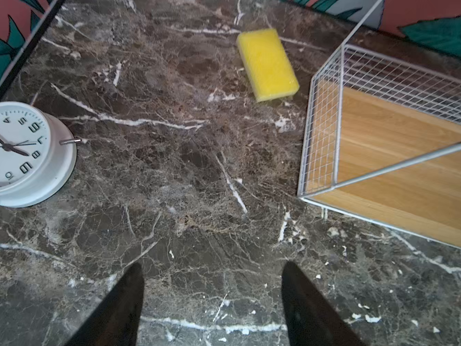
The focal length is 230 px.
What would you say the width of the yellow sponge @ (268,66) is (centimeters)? 7.2 centimeters
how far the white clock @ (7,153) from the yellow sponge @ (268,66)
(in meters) 0.360 meters
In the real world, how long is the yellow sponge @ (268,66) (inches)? 4.6 inches
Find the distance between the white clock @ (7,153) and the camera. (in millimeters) 261 millimeters
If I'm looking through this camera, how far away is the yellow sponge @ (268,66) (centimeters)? 37.1 centimeters
